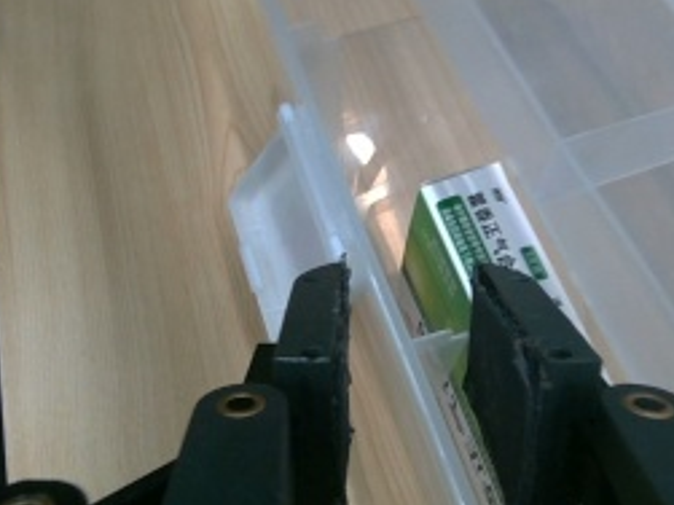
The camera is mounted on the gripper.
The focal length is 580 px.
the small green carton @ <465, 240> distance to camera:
176 millimeters.
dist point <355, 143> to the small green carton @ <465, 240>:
146 millimeters.
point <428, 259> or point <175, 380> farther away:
Point <175, 380>.
